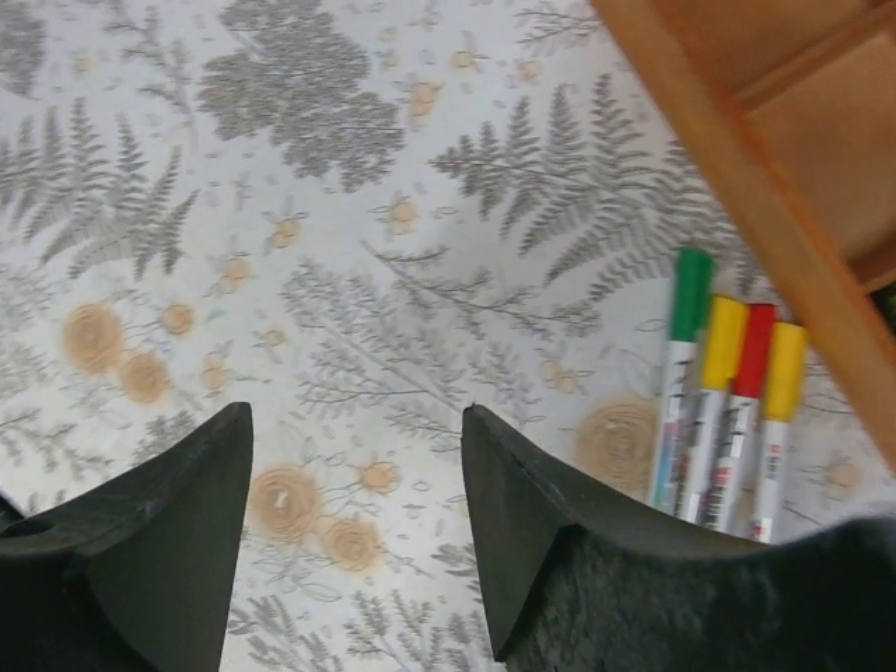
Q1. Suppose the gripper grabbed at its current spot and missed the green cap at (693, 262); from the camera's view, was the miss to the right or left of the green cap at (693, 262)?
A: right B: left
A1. B

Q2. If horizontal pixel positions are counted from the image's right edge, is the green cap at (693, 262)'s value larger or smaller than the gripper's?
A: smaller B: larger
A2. A

